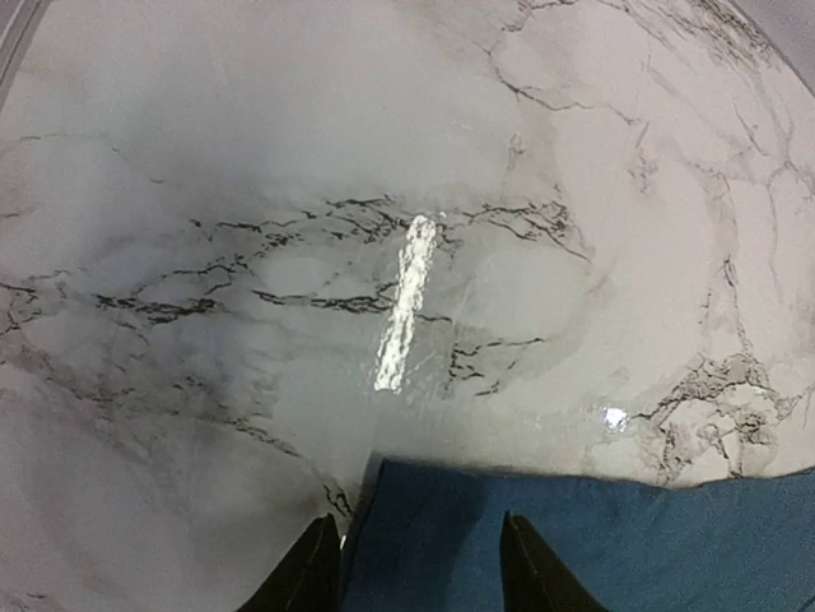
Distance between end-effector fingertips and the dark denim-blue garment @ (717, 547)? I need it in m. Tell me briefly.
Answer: 0.175 metres.
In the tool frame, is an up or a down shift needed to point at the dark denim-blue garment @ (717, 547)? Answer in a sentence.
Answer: It's down in the gripper's frame.
